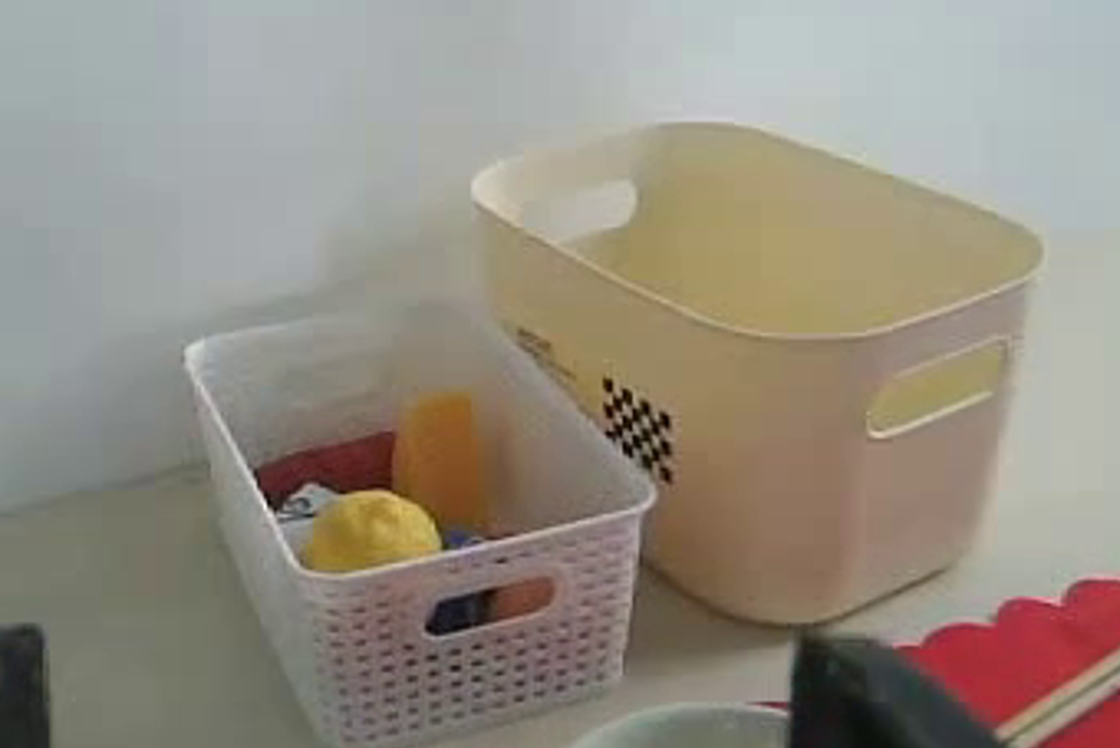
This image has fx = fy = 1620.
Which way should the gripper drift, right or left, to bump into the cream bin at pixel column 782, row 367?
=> Right
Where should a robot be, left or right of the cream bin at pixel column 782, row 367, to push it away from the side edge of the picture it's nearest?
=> Right
